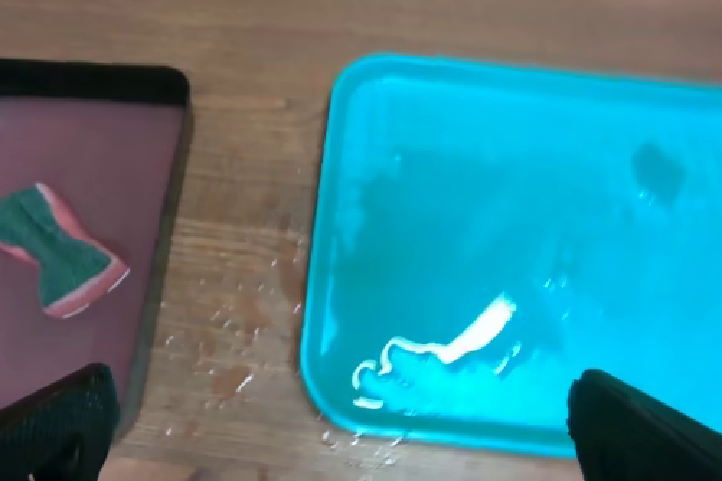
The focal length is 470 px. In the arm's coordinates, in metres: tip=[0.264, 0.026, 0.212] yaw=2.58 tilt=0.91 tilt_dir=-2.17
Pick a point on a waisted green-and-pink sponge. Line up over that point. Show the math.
Waisted green-and-pink sponge: pixel (48, 246)
Spot straight below the gripper: (322, 430)
Gap right in the image ≈ -0.181 m
Gap up in the image ≈ 0.104 m
Image right, in the arm's axes = (cos(yaw), sin(yaw)) = (cos(2.58), sin(2.58)) = (-0.846, 0.533)
Image up, in the arm's axes = (-sin(yaw), cos(yaw)) = (-0.533, -0.846)
Move = gap right × image right + gap up × image up = -0.181 × (-0.846, 0.533) + 0.104 × (-0.533, -0.846) = (0.098, -0.184) m
Goal = tip + move = (0.264, 0.026) + (0.098, -0.184) = (0.362, -0.158) m
Distance to move = √(0.098² + (-0.184)²) = 0.208 m
Lined up before moving (within 0.02 m)? 0.208 ≥ 0.02, so no
